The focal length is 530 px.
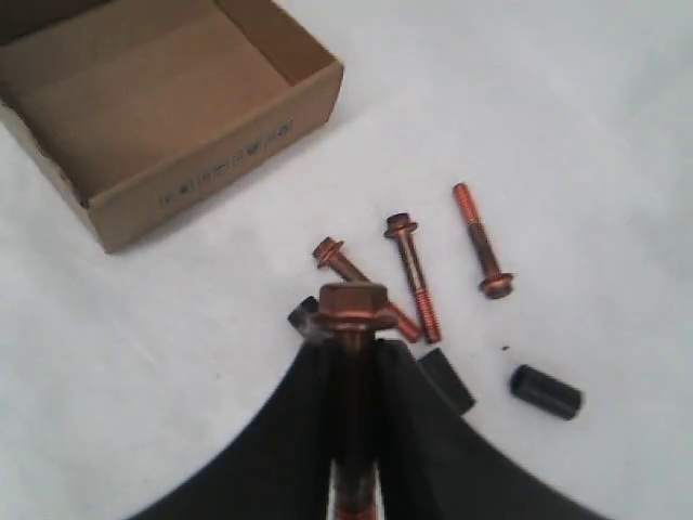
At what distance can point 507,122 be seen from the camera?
13.73 inches

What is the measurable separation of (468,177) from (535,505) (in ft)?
0.92

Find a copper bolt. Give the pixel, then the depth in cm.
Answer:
[351, 314], 10.4 cm

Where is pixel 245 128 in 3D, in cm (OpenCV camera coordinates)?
(-4.9, -5.2, 25.8)

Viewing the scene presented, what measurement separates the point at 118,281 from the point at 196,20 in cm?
16.7

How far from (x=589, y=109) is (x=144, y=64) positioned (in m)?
0.29

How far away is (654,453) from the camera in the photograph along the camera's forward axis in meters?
0.29

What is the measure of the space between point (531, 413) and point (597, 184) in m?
0.15

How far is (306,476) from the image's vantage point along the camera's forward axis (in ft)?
0.23

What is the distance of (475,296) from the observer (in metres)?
0.30

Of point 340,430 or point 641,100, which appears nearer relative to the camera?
point 340,430

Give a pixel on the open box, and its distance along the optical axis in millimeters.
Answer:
(162, 99), 304 millimeters

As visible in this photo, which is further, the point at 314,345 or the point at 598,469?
the point at 598,469

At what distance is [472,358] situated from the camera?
0.29 m

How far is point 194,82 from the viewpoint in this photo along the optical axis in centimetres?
31.2

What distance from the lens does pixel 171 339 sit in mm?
259

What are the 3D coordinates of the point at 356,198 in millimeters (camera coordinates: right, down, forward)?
(6, -22, 308)

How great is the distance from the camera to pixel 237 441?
7.7cm

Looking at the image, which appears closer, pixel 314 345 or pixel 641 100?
pixel 314 345
